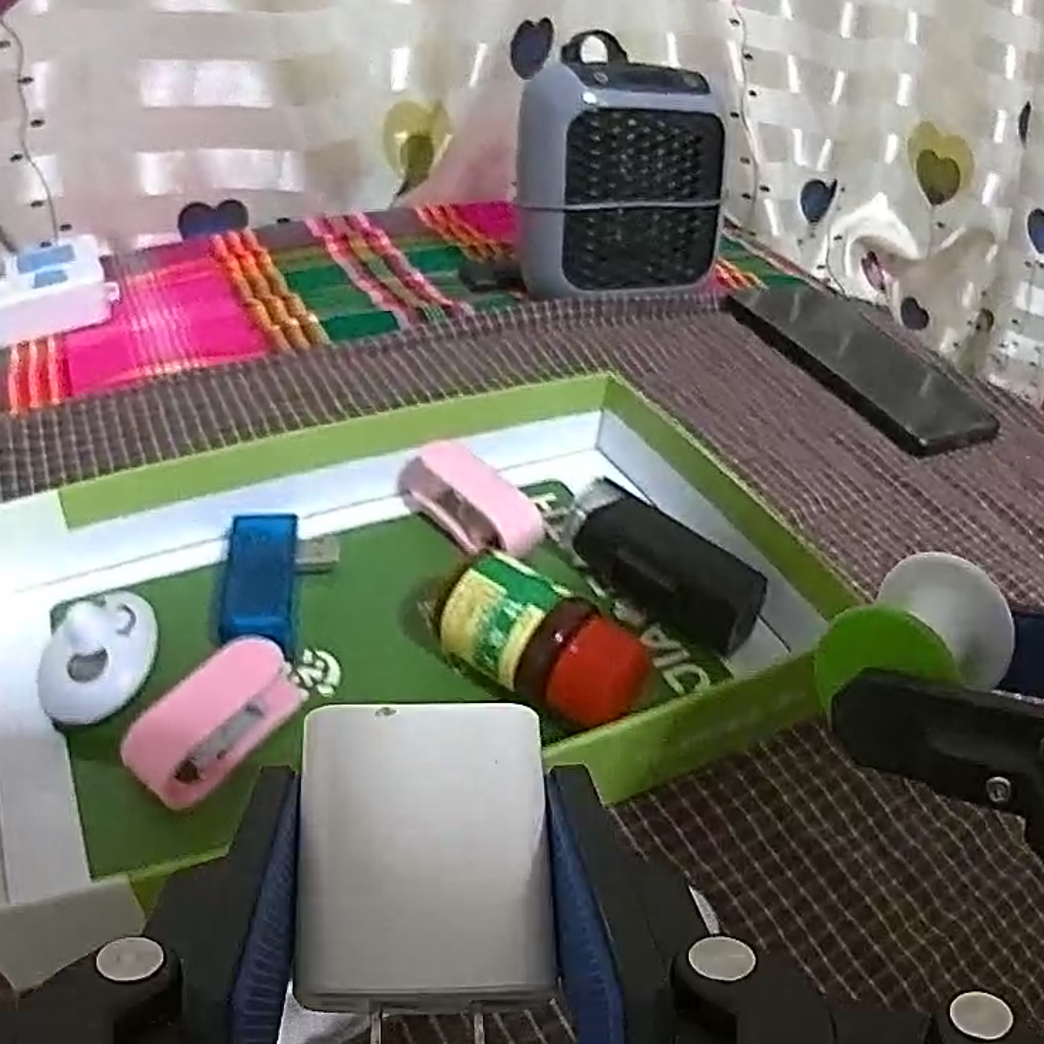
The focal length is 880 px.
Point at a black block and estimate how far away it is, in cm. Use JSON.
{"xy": [668, 568], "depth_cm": 24.8}
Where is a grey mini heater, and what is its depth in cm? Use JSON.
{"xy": [618, 185], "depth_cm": 39.5}
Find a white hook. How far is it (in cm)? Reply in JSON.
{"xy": [95, 661], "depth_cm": 22.0}
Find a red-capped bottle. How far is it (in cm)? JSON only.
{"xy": [540, 632], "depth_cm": 22.0}
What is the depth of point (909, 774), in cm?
13.1
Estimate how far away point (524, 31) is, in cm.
48.0
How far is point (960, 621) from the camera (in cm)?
14.7
